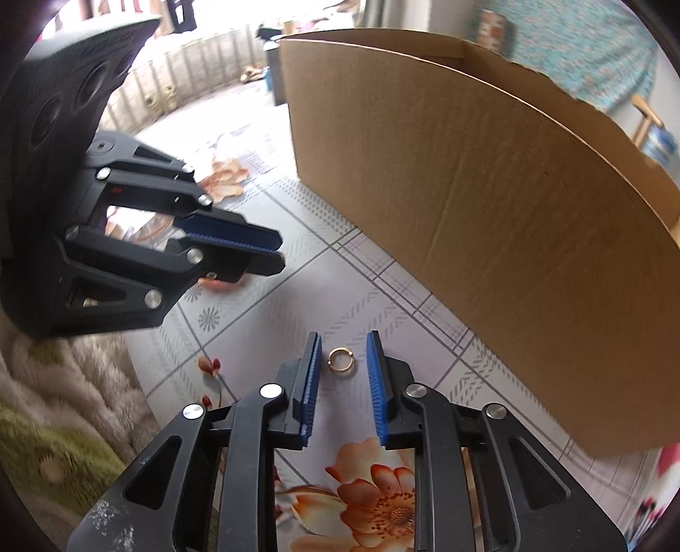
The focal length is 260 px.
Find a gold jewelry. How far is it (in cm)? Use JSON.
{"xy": [338, 349], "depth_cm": 13.6}
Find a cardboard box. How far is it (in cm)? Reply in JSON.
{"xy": [508, 194], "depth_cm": 7.1}
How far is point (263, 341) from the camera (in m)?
0.139
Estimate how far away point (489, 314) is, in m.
0.117
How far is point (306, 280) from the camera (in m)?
0.158
